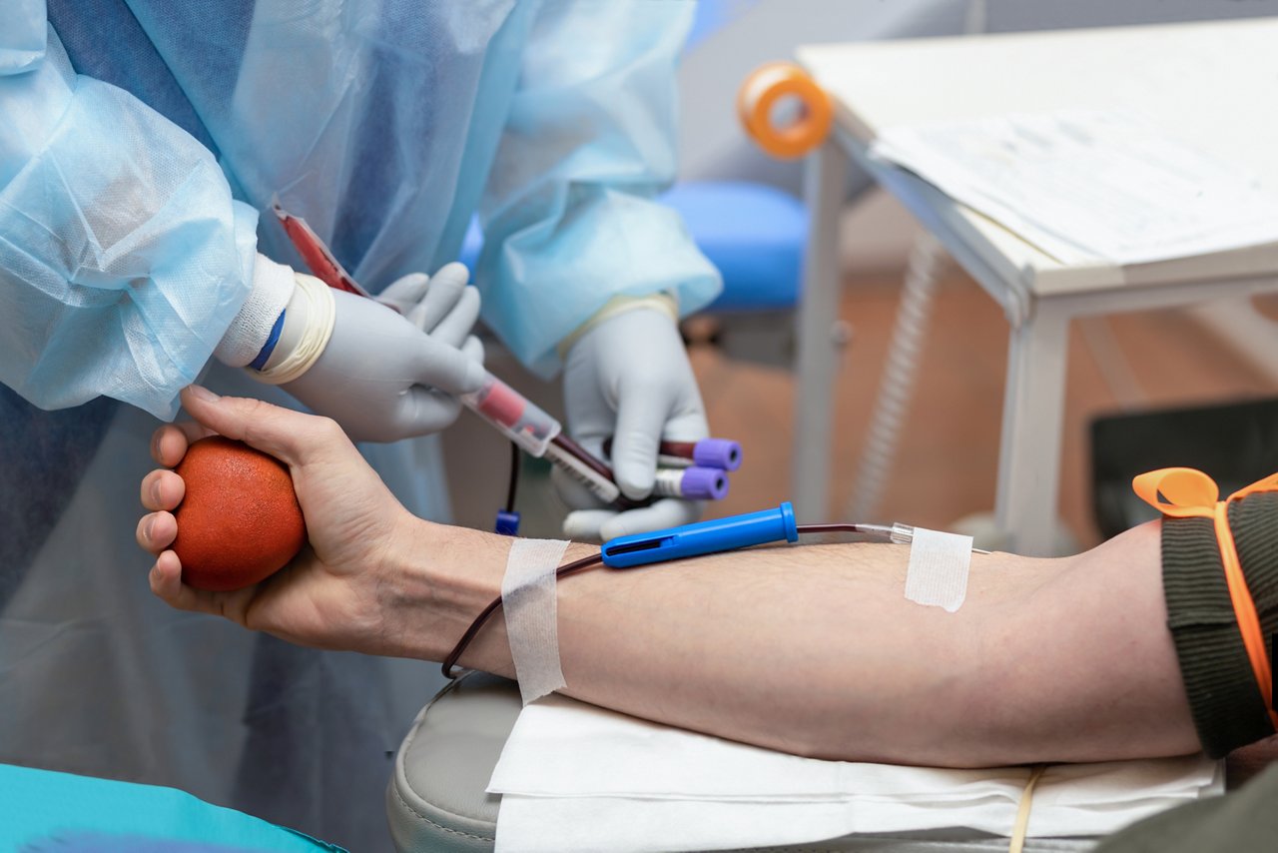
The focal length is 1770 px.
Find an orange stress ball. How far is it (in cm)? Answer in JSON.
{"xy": [236, 515], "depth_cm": 75.7}
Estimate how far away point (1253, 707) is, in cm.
67.7
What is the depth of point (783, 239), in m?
1.362
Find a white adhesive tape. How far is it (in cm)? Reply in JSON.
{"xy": [533, 615], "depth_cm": 77.6}
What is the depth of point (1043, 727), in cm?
70.9
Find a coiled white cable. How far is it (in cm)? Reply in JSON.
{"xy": [898, 378], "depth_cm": 156.2}
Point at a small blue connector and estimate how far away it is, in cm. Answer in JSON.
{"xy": [702, 538], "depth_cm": 76.9}
